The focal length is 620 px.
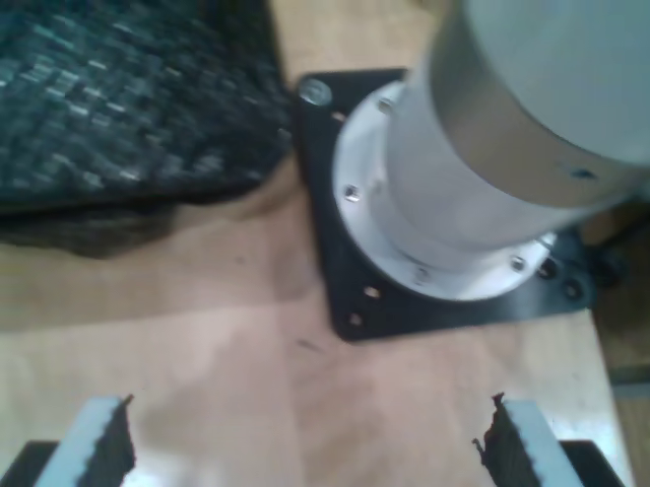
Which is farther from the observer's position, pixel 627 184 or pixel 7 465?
pixel 7 465

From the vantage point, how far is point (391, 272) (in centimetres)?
30.5

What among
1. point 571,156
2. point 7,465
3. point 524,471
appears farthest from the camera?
point 7,465

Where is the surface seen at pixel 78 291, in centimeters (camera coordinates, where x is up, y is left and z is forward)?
(-2.1, 11.9, 30.0)

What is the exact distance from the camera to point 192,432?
0.294 m

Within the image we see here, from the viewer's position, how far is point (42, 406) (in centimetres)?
28.5

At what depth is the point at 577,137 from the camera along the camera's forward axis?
16.4cm

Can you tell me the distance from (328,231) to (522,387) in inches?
5.12

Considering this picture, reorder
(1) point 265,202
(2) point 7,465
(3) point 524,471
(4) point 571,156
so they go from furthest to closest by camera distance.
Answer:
(1) point 265,202, (2) point 7,465, (4) point 571,156, (3) point 524,471

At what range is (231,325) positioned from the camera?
30.8 cm

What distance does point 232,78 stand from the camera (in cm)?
23.0

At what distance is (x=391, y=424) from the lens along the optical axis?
1.017 ft

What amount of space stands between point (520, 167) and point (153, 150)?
0.123 meters

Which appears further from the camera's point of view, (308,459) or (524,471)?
(308,459)

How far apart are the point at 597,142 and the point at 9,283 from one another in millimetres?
261

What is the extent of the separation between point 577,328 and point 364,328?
0.395 feet

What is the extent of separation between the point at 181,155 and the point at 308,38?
159mm

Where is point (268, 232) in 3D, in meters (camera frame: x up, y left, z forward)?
(0.008, 0.030, 0.322)

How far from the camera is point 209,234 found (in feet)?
1.039

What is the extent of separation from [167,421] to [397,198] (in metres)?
0.150

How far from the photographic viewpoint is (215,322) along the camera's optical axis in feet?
1.007

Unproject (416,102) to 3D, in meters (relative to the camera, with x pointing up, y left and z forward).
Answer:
(0.057, -0.036, 0.244)
